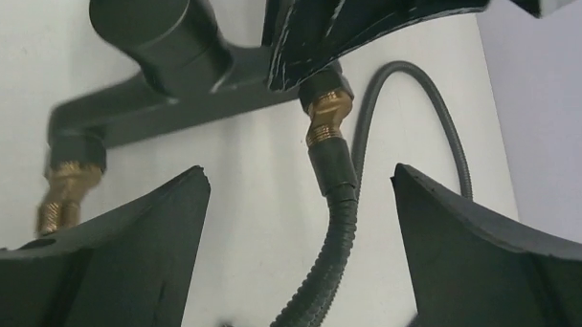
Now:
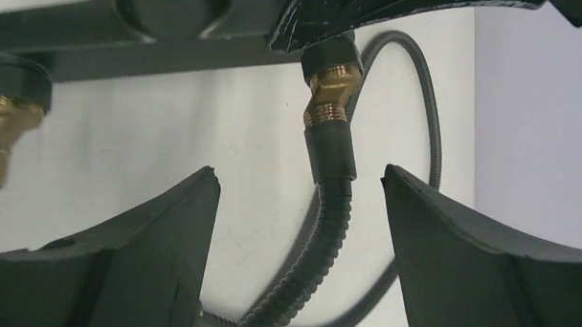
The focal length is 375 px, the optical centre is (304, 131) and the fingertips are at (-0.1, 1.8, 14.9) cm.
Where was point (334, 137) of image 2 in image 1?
[332, 151]
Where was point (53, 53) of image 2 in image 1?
[104, 125]
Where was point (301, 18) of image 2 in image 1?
[287, 60]
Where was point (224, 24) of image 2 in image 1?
[230, 77]
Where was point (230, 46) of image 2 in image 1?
[239, 94]
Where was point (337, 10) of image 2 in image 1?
[315, 47]
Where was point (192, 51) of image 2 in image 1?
[209, 103]
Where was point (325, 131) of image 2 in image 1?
[324, 148]
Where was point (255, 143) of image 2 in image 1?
[277, 179]
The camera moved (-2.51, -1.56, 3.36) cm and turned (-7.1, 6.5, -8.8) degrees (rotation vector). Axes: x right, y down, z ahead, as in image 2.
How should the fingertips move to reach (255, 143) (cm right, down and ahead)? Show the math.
In image 1: (277, 179)
Lens distortion: small
Corrected for the turn = (277, 179) rotated by (7.1, -6.5, 8.8) degrees = (231, 125)
Disparity in x = 231 - 255 = -24 px
Pixels from centre = 231 - 304 = -73 px
Depth = (focal length * move right - pixels from centre * move ahead) / disparity = (375 * (-2.51) - (-73) * 3.36) / (-24) = (-941.25 - (-245.28)) / (-24) = -695.97 / (-24) = 29.0 cm
Right of the camera = (x - centre x) * depth / focal length = (255 - 304) * 29.0 / 375 = -3.8 cm
Down from the camera = (y - centre y) * depth / focal length = (143 - 131) * 29.0 / 375 = 0.9 cm
From the fingertips = (right, down, depth) - fingertips = (-3.8, 0.9, 29.0) - (-0.1, 1.8, 14.9) = (-3.7, -0.9, 14.1) cm
Between the fingers? no
